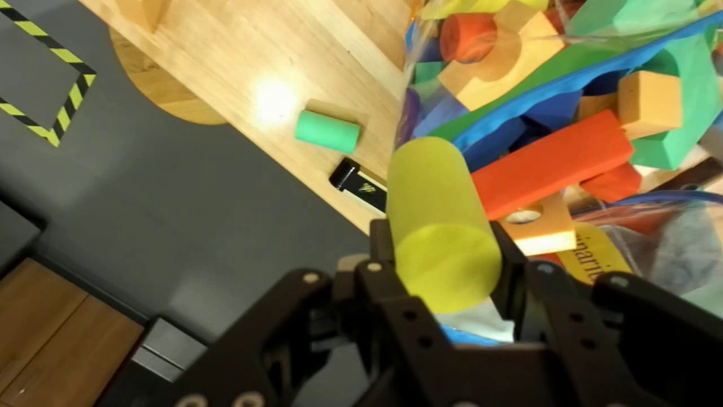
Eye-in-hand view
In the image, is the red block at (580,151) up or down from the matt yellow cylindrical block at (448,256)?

up

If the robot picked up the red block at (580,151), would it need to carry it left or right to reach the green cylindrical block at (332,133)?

left

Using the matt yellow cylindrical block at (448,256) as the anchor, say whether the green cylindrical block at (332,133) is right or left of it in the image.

left

